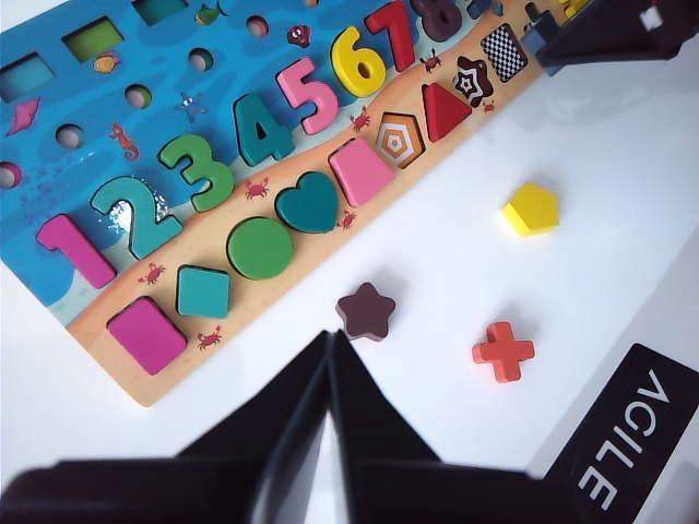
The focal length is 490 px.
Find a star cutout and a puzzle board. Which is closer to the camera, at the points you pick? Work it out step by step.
Star cutout: at (365, 311), depth ≈ 27.4 cm
Puzzle board: at (107, 84), depth ≈ 24.0 cm
Compare the depths: 24.0 < 27.4
Closer: puzzle board
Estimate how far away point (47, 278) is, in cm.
22.5
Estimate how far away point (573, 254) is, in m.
0.326
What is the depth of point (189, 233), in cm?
25.3
